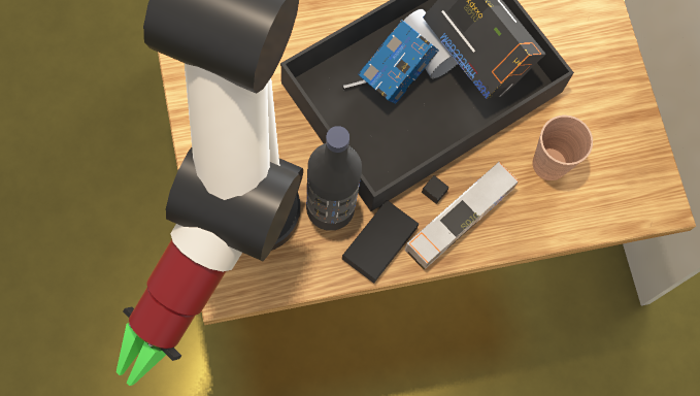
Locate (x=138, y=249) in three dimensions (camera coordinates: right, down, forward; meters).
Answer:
(-0.467, 0.113, 2.269)

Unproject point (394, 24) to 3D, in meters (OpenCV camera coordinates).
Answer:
(0.074, -0.288, 1.707)

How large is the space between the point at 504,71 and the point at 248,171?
0.64 meters

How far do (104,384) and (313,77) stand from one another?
2.960 ft

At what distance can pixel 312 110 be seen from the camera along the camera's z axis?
1580 mm

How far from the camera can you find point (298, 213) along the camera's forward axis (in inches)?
61.67

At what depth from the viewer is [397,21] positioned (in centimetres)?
170.9

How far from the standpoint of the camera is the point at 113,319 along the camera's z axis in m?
2.22

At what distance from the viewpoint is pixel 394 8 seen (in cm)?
166.7

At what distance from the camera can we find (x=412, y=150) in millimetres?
1640

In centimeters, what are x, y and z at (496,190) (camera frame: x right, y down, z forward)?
(22.6, -1.2, 158.6)

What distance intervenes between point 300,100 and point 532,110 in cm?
37.9

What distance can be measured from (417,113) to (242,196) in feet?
2.15

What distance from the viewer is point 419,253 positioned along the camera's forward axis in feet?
5.08

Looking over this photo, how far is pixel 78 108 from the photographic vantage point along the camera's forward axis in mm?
2364

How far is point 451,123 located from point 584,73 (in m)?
0.24

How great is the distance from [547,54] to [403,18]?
0.25 metres

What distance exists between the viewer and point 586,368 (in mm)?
2236
